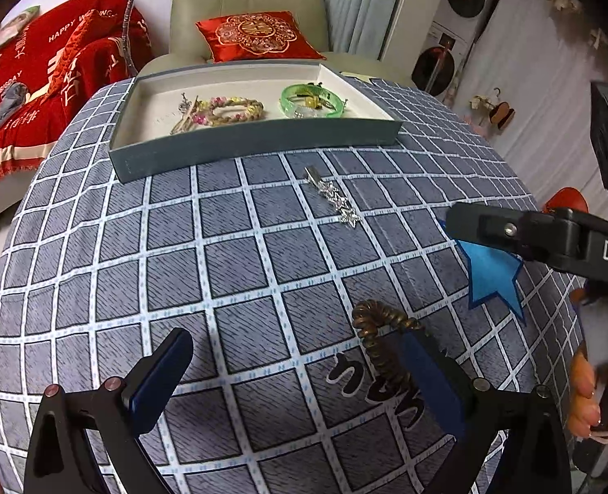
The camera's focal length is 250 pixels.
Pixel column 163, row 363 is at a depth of 8 cm.
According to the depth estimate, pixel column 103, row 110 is 24 cm from the camera.
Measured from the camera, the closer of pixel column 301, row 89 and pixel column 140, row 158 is pixel column 140, row 158.
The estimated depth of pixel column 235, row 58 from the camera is 65 cm.
